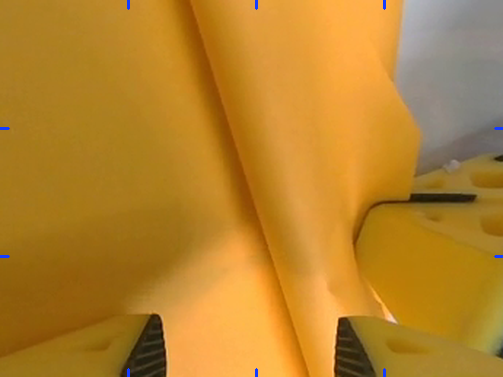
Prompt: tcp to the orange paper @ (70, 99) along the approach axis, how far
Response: 1.3 centimetres

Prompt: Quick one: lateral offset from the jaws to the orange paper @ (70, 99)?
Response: 2.8 centimetres left

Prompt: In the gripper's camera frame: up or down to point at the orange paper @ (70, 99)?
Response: Up

